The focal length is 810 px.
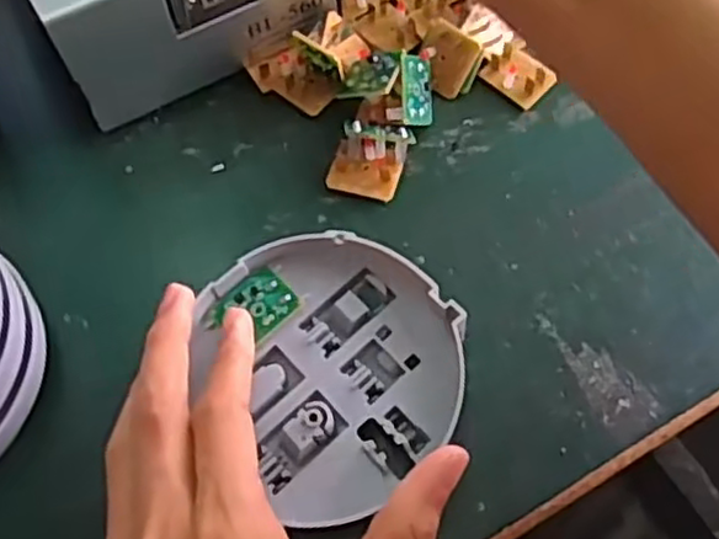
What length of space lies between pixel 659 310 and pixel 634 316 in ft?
0.035

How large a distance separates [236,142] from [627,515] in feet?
1.140

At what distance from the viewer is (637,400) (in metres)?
0.310

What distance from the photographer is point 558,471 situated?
0.300 m

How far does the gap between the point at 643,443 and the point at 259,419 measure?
14.4 centimetres

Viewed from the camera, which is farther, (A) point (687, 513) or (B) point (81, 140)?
(A) point (687, 513)

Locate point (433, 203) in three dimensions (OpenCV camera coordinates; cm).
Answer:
(3.3, -2.9, 34.9)

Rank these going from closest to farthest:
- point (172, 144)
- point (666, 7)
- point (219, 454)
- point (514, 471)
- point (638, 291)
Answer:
1. point (666, 7)
2. point (219, 454)
3. point (514, 471)
4. point (638, 291)
5. point (172, 144)

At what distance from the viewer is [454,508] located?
0.297 metres

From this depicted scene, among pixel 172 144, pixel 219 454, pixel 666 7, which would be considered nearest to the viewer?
pixel 666 7

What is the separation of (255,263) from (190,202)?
0.177ft

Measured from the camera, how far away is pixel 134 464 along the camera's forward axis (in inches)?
10.62

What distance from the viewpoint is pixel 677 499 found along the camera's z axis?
51.8cm

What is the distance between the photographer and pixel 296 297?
0.316 m

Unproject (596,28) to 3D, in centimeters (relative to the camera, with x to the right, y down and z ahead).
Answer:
(5.9, -6.0, 19.6)

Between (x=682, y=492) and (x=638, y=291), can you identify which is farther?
(x=682, y=492)

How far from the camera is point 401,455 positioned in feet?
0.942

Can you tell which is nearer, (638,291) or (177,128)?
(638,291)

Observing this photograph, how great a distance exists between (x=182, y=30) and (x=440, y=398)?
181mm

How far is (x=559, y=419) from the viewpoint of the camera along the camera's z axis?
0.308 m

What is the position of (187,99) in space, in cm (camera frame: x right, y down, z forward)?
(-7.9, -7.9, 37.4)

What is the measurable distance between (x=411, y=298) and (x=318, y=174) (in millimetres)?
79

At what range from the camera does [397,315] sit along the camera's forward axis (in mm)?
313
